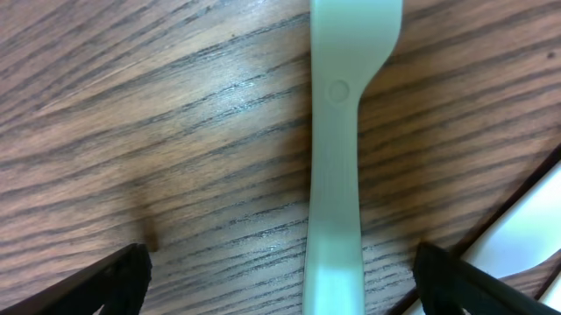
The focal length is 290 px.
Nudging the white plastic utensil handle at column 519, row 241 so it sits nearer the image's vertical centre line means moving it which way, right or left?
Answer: left
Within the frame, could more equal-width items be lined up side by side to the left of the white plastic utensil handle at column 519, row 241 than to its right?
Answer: yes
